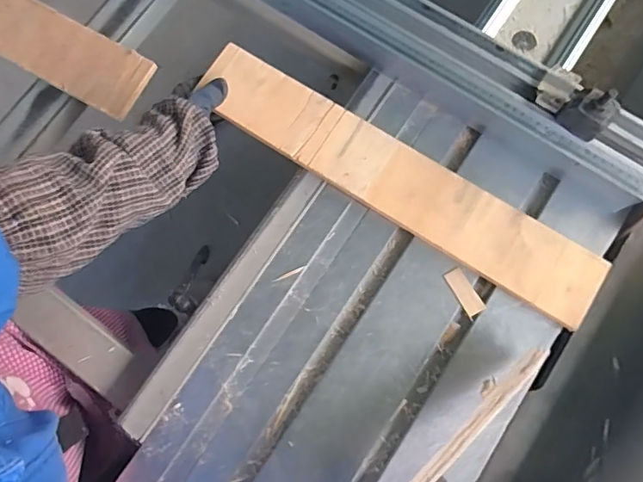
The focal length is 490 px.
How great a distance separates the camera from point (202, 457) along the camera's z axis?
0.54 m

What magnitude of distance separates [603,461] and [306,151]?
46.3cm

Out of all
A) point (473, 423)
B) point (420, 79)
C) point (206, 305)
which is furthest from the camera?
point (420, 79)

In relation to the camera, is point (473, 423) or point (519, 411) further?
point (519, 411)

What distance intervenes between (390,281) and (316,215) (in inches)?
4.56

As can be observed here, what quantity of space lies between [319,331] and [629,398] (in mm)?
342

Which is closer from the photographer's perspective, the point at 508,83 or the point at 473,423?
the point at 473,423

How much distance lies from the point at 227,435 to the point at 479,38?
538mm

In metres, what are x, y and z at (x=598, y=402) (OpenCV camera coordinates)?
(0.298, 0.174, 0.583)

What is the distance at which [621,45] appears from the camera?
85.4 centimetres

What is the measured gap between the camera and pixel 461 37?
1.921ft

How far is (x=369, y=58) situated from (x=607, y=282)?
38.7 centimetres

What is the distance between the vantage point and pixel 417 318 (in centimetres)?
58.5

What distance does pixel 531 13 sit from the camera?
781mm

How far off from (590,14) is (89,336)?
0.85 metres

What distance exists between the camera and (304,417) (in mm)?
557

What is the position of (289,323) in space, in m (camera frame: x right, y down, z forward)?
(-0.038, 0.094, 0.571)

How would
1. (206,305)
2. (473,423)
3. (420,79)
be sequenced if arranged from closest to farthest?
(473,423) → (206,305) → (420,79)

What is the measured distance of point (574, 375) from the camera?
588 mm

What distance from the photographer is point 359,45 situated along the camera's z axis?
62.4 centimetres

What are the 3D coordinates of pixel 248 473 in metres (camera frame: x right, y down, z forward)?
(-0.082, 0.255, 0.550)

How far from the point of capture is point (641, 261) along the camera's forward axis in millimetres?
624

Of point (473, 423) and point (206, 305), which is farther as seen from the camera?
point (206, 305)
